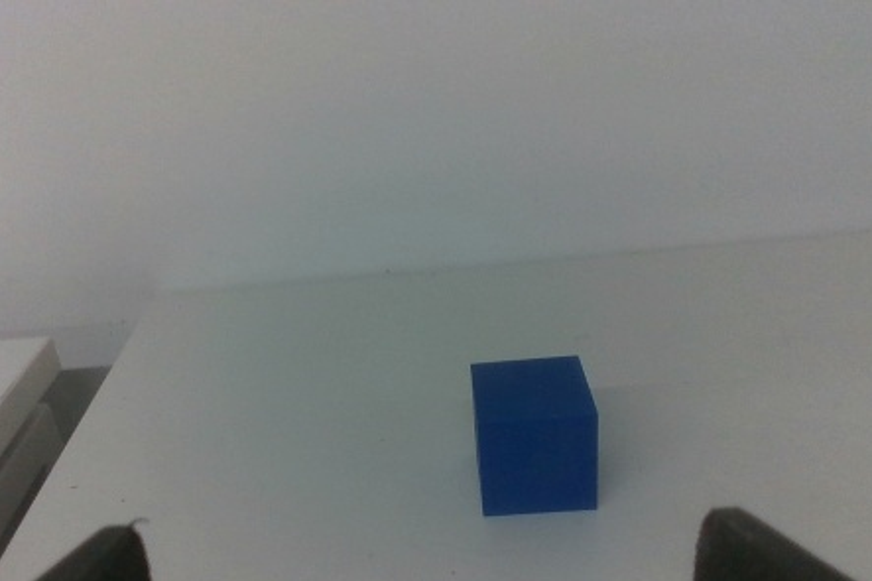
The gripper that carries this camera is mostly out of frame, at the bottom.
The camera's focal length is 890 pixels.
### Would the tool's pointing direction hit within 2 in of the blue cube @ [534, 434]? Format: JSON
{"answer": false}

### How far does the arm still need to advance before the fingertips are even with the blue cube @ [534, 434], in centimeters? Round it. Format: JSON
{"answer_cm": 23}

